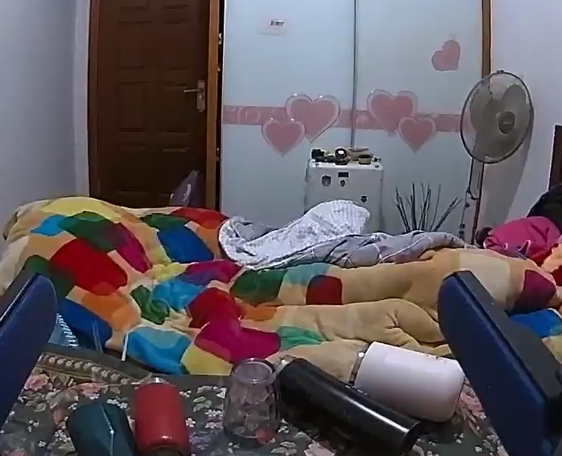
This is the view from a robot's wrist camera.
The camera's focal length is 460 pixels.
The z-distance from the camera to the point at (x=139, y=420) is 47 centimetres.
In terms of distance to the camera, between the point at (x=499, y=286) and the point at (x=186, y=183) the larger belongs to the point at (x=186, y=183).
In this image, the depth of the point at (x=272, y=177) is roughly 245 centimetres.
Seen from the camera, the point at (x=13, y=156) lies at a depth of 206 centimetres.
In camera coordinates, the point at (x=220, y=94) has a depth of 232 centimetres.
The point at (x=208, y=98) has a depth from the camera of 229 centimetres.
